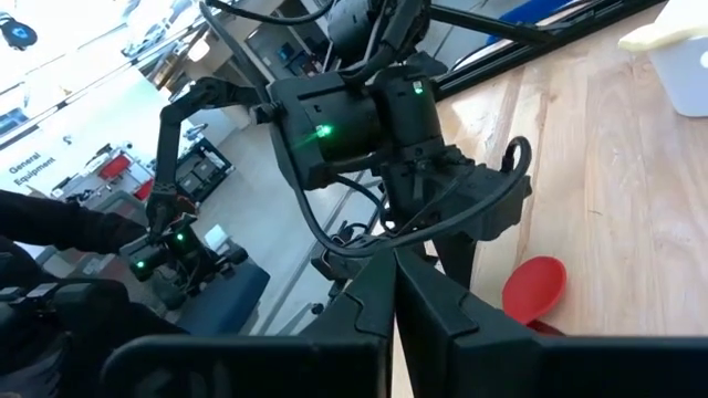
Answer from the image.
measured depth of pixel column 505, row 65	625 mm
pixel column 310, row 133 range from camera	253 mm
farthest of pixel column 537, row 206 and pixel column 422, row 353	pixel column 537, row 206
